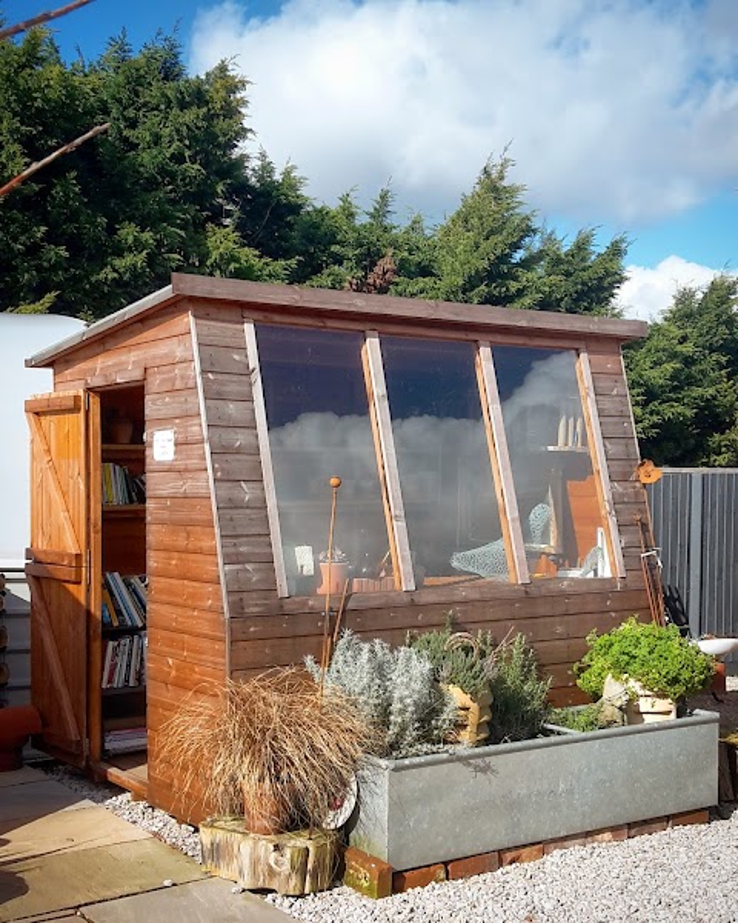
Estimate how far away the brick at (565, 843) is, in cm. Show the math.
Edges: (543, 850), (587, 837)
Real size: about 19.7 cm
Size in pixels = sqrt((587 - 543)^2 + (850 - 837)^2) = 46 px
Focal length: about 1090 px
Distance = focal length * real size / size in pixels = 1090 * 19.7 / 46 = 466.8 cm
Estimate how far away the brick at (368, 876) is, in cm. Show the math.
Edges: (343, 863), (392, 888)
Real size: about 20.8 cm
Size in pixels = sqrt((392 - 343)^2 + (888 - 863)^2) = 55 px
Distance = focal length * real size / size in pixels = 1090 * 20.8 / 55 = 412.2 cm
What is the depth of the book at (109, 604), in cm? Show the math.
Edges: (103, 585), (111, 628)
Real size: about 26.1 cm
Size in pixels = sqrt((111 - 103)^2 + (628 - 585)^2) = 44 px
Distance = focal length * real size / size in pixels = 1090 * 26.1 / 44 = 646.6 cm
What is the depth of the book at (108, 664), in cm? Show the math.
Edges: (110, 640), (106, 688)
Real size: about 28.8 cm
Size in pixels = sqrt((110 - 106)^2 + (688 - 640)^2) = 48 px
Distance = focal length * real size / size in pixels = 1090 * 28.8 / 48 = 654.0 cm
